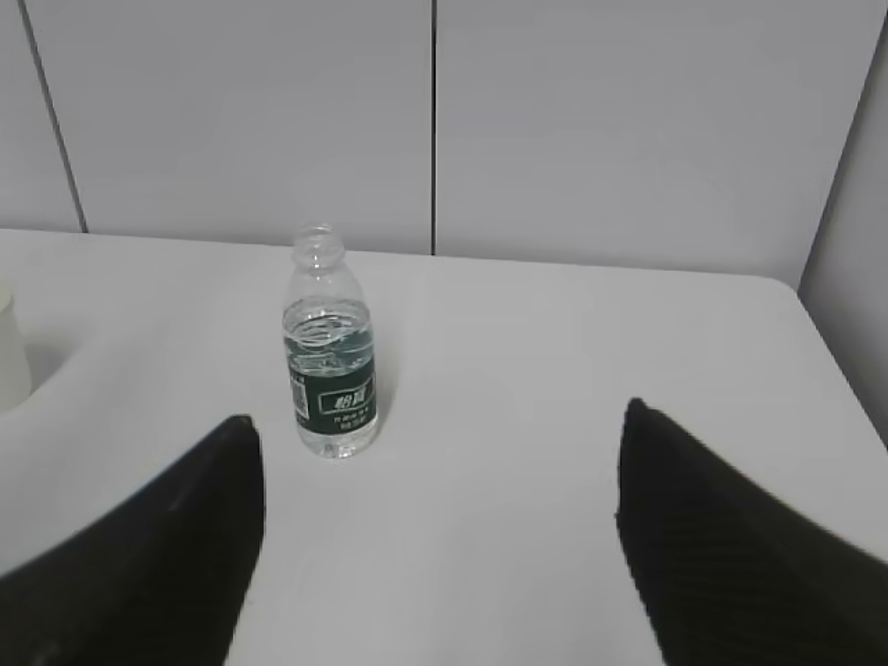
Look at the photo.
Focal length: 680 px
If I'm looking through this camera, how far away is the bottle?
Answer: 451mm
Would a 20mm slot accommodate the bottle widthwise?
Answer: nope
